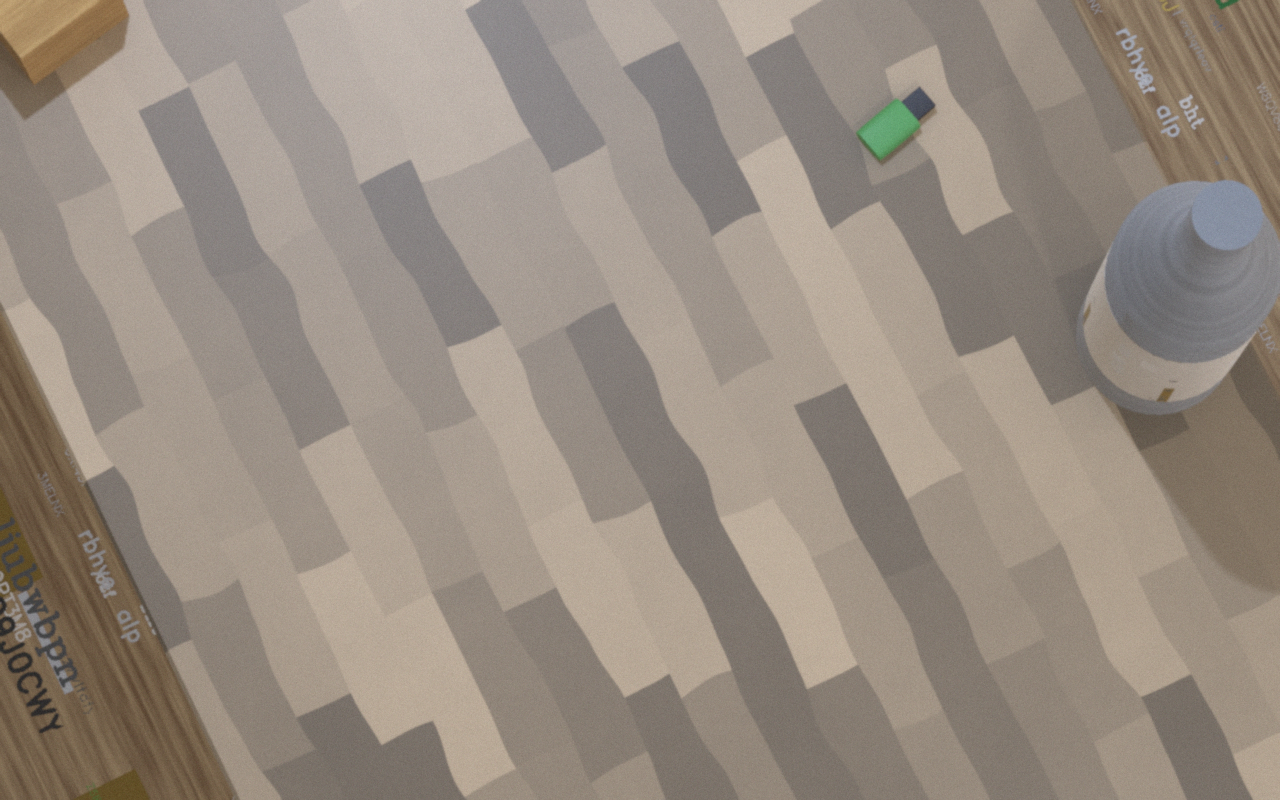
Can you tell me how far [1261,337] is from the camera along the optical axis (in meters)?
3.380

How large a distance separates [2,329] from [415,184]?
0.935 meters

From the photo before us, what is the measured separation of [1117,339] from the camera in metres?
2.359

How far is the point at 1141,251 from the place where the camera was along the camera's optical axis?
227.9 cm

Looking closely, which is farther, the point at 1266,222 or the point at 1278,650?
the point at 1278,650

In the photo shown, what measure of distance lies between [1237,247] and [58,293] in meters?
0.609

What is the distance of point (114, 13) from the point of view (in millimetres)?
2488

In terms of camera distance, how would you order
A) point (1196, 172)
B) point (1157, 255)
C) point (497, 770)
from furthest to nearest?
point (1196, 172), point (497, 770), point (1157, 255)

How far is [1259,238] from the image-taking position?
227.3cm

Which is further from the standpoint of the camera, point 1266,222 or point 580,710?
point 580,710

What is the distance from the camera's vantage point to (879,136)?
2.492m

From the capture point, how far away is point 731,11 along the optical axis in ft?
8.238

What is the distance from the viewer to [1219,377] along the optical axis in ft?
7.936

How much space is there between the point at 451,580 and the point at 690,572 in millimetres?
113

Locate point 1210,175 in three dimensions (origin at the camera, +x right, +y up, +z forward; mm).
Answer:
(372, 146, 3397)

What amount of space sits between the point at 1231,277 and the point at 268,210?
498mm

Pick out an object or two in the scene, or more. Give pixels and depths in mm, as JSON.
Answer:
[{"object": "USB stick", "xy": [895, 123], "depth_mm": 2493}]

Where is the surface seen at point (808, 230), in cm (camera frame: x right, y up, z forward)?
(8.1, 8.1, 249.4)
